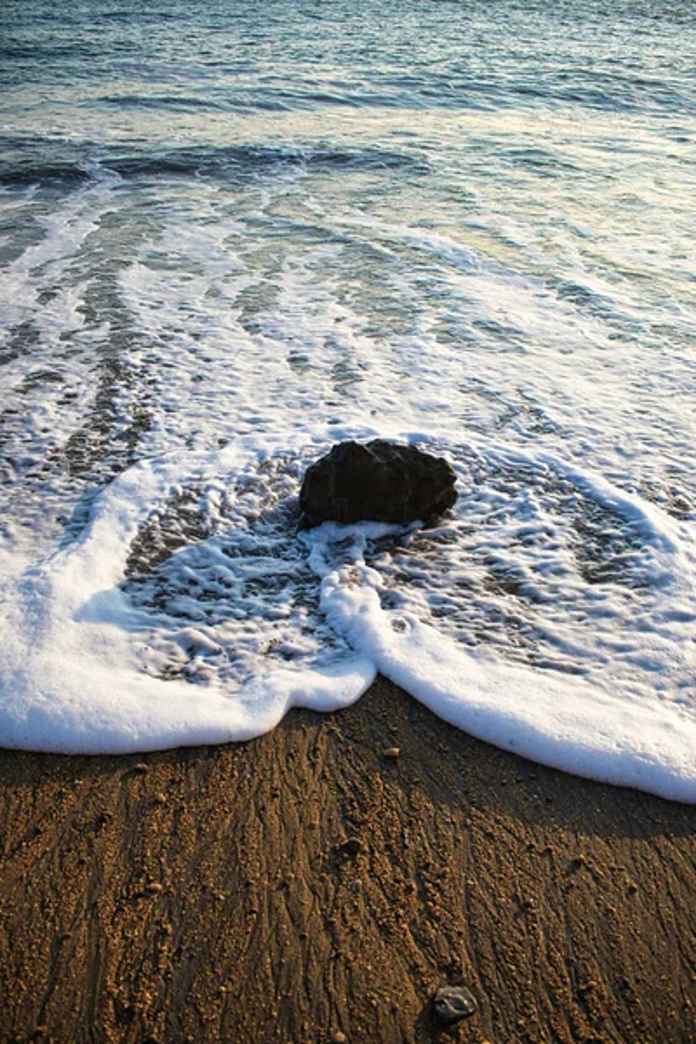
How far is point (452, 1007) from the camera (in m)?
1.875
